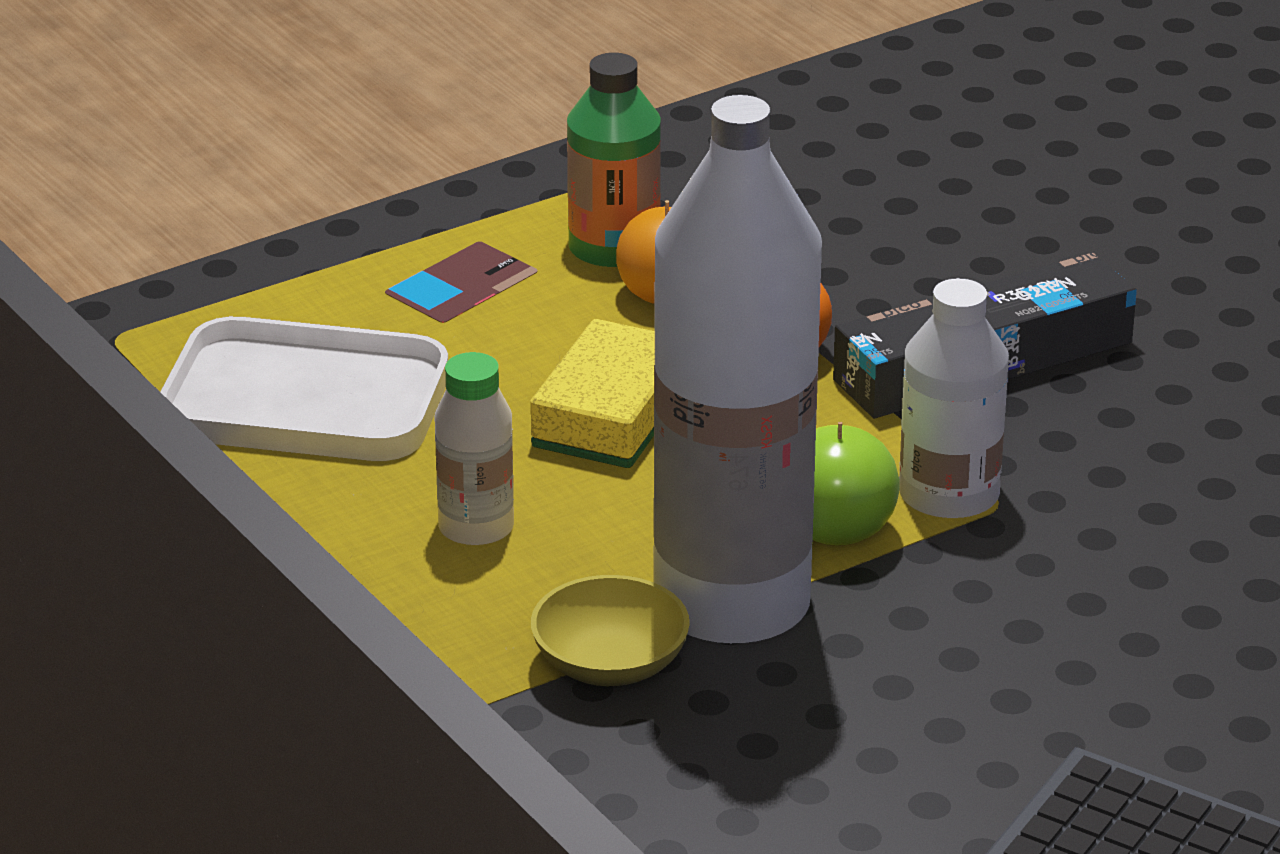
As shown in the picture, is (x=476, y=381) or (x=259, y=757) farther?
(x=476, y=381)

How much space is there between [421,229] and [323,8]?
1.719 m

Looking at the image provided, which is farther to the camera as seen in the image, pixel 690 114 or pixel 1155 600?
pixel 690 114

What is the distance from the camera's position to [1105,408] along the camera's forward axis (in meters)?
2.308

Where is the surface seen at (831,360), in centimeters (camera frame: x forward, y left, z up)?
(235.2, -11.8, 4.1)

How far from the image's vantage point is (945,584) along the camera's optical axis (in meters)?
2.158

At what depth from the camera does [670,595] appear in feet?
6.896

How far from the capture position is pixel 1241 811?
1.970 meters

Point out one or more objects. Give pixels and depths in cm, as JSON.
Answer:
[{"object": "bowl", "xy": [610, 629], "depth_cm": 211.4}, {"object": "bottle", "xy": [953, 407], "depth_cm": 216.9}]

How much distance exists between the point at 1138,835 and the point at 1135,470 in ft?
1.169

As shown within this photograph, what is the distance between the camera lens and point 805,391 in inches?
80.39

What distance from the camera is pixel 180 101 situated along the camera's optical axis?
3.984 m

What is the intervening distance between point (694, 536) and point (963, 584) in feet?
0.574

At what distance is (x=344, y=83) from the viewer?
158.16 inches

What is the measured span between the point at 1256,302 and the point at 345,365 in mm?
573

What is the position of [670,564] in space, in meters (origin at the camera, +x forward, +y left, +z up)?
(2.102, -0.017, -0.075)

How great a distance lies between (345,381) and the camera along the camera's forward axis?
7.628ft

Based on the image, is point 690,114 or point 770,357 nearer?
point 770,357
